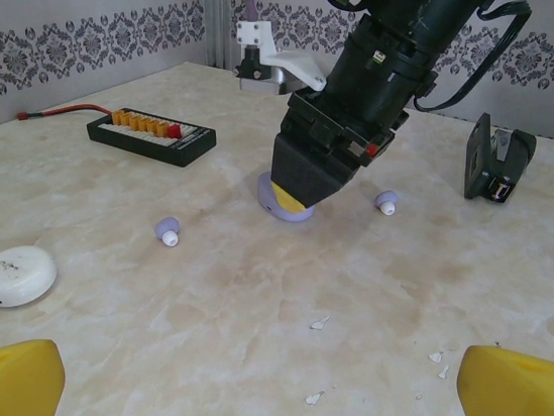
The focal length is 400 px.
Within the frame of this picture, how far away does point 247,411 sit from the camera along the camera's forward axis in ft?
0.68

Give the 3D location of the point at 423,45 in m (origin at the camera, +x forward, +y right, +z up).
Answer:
(0.239, 0.086, 0.095)

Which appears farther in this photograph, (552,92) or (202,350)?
(552,92)

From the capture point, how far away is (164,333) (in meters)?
0.24

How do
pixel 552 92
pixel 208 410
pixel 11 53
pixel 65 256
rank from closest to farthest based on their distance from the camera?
pixel 208 410, pixel 65 256, pixel 11 53, pixel 552 92

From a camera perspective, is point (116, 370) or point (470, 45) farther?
point (470, 45)

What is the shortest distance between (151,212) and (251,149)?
0.16 meters

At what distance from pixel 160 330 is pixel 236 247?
0.10m

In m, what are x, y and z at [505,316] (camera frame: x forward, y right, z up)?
(0.272, 0.154, -0.073)

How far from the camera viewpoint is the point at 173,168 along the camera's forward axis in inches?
16.64

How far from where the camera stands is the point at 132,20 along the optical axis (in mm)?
632

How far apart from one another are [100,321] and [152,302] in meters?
0.04

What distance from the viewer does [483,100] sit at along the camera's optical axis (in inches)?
24.70

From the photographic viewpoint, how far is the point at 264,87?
30.0 centimetres

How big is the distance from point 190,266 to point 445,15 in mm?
231

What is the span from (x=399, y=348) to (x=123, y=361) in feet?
0.55

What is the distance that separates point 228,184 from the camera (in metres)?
0.40

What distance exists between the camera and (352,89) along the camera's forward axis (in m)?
0.26

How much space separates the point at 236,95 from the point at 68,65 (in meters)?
0.25

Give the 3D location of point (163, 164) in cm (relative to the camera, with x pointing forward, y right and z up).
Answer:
(42.8, -12.3, 4.8)

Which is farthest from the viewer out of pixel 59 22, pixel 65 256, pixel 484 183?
pixel 59 22

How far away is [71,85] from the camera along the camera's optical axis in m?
0.57
